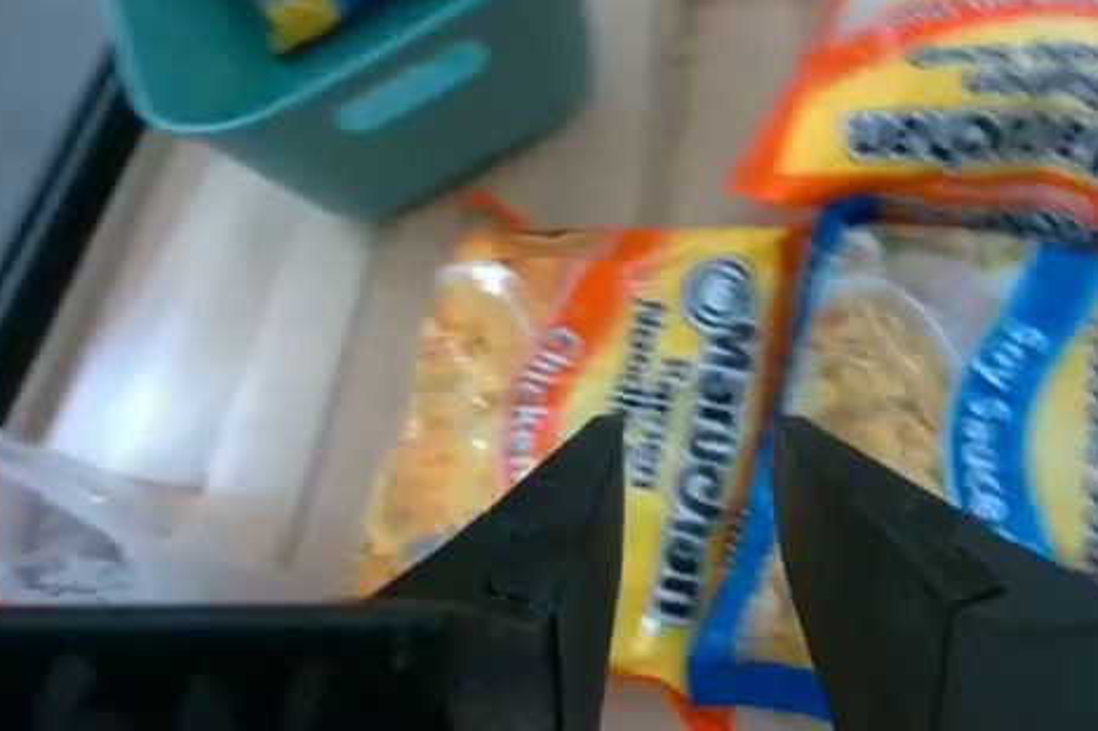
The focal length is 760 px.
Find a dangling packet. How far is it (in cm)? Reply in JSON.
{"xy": [1033, 83], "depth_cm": 20.0}
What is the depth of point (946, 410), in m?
0.187
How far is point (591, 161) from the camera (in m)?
0.276
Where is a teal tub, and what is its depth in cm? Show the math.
Pixel: (365, 118)
Endpoints: (116, 51), (586, 51)
Size in the image = 586 − 116 = 470 px
Physical size ≈ 14.5 cm
Distance from the camera = focal length × physical size ÷ size in the image = 760 × 14.5 ÷ 470 = 23.4 cm
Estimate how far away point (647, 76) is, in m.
0.285
